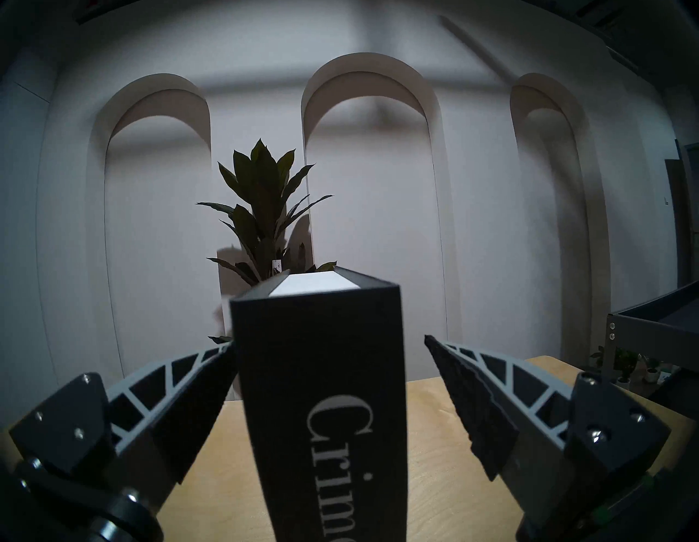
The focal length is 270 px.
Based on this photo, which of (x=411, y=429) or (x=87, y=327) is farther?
(x=87, y=327)

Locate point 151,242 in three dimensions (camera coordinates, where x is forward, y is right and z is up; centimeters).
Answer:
(146.6, -113.3, 15.7)

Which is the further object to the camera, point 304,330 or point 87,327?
point 87,327

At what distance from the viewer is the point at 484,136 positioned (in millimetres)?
1455

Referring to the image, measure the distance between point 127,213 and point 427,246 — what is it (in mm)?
1847

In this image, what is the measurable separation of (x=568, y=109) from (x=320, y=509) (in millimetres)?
2685

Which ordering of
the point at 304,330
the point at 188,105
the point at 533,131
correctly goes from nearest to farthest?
the point at 304,330, the point at 188,105, the point at 533,131

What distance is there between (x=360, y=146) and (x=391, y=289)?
66.81 inches

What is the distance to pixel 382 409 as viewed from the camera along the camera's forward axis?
0.06m

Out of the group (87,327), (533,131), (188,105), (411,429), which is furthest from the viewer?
(533,131)

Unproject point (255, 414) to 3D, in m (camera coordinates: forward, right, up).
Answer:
(0.063, -0.022, -0.037)

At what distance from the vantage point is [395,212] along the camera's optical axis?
1609 millimetres

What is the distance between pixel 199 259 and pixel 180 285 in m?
0.19

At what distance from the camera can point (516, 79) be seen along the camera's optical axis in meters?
1.47

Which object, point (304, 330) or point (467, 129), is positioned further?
point (467, 129)

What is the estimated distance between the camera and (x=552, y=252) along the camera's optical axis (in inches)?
67.84

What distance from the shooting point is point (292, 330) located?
62 mm

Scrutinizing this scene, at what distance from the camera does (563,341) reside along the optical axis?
5.748 feet

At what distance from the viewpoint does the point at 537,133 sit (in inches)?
66.79

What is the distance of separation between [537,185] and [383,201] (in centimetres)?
114.1

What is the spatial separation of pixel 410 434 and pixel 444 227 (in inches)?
54.70

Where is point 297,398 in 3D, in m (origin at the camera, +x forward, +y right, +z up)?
(0.063, -0.011, -0.032)

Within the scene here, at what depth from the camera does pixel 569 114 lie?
5.471 feet
